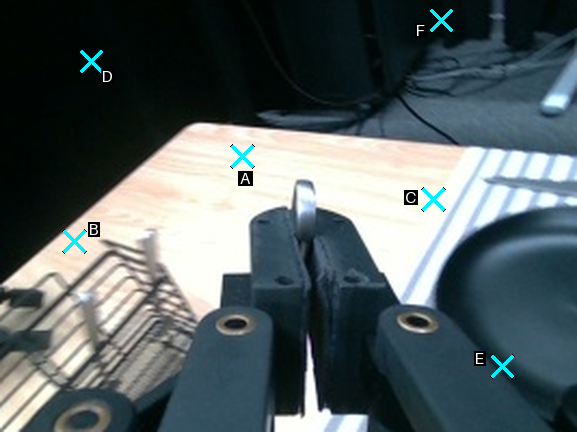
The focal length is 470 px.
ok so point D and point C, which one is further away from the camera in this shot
point D
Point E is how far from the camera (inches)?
approximately 14.1 inches
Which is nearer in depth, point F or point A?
point A
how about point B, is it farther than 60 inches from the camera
no
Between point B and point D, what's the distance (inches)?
approximately 38.0 inches
